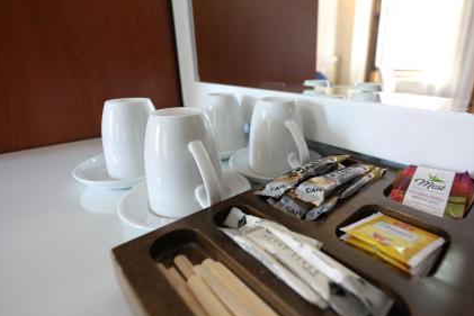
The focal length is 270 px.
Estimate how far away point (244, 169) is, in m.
0.536
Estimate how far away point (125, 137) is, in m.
0.493
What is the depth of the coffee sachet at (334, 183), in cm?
37.1
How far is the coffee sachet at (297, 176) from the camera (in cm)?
40.2
